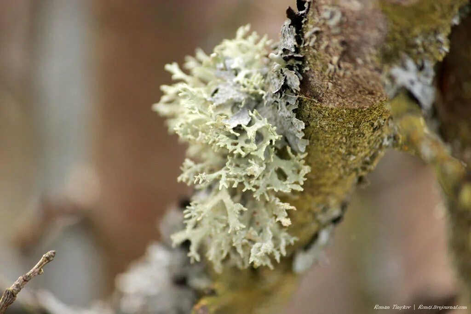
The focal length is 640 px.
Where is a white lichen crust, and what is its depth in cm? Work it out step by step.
Pixel: (238, 149)
Edge pixels: (237, 32), (240, 267)
Apparent span = √((240 - 237)² + (267 - 32)²) = 235 px
True span ≈ 5.8 cm
Distance from the camera = focal length · true span / apparent span = 640 · 5.8 / 235 = 15.8 cm
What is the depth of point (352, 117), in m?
0.142
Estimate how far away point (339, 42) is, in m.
0.138
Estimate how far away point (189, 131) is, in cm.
15.9
